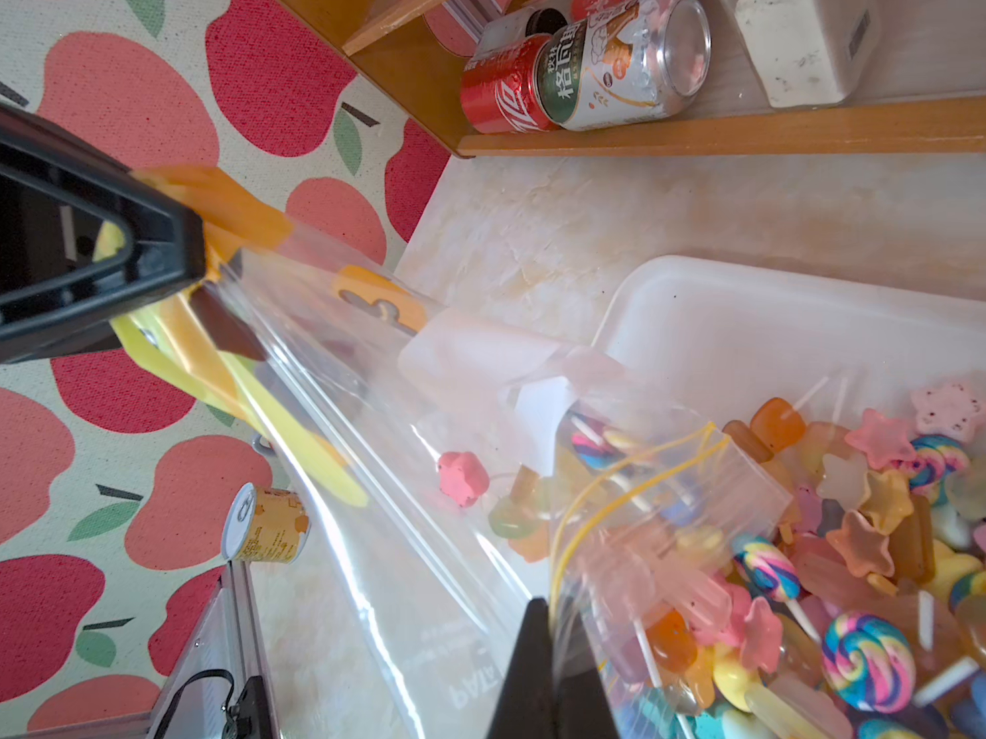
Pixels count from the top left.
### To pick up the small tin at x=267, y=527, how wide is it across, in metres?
Best guess: 0.089 m.

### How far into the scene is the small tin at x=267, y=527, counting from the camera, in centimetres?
About 46.8 cm from the camera.

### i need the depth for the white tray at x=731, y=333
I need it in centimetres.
Close to 24.3 cm.

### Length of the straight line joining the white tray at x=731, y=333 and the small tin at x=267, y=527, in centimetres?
approx 48.6 cm

